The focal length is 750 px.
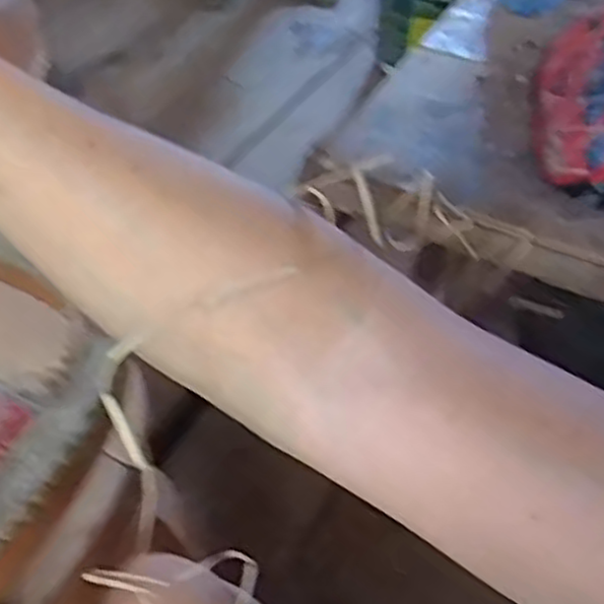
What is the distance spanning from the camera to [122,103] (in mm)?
1848

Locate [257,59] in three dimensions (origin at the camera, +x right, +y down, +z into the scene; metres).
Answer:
(-0.122, -0.659, 1.986)

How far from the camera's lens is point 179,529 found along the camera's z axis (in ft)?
2.57

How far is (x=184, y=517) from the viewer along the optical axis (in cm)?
78.5

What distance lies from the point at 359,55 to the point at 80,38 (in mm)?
806

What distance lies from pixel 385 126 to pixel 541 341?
0.71 m

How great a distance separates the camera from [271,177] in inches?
65.78

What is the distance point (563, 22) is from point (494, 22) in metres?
0.07

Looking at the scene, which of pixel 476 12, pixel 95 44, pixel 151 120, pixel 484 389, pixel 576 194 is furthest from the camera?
pixel 95 44

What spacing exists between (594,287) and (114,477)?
17.51 inches

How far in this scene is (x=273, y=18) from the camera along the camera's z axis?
2059mm

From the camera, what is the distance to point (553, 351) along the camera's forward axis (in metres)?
1.26

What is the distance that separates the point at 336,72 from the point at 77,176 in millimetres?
1883

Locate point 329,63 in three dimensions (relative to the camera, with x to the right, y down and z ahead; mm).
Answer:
(76, -669, 2054)

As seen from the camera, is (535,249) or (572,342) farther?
(572,342)

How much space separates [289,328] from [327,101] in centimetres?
183.1

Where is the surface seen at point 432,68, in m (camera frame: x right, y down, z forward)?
(0.126, -0.226, 0.710)

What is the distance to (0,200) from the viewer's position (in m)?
0.28

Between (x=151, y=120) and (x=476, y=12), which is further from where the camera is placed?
(x=151, y=120)

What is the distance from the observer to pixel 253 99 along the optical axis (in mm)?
1964

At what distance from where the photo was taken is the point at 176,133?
1.93 meters

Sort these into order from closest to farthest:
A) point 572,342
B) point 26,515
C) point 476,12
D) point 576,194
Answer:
point 26,515
point 576,194
point 476,12
point 572,342

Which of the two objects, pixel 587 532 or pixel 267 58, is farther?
pixel 267 58
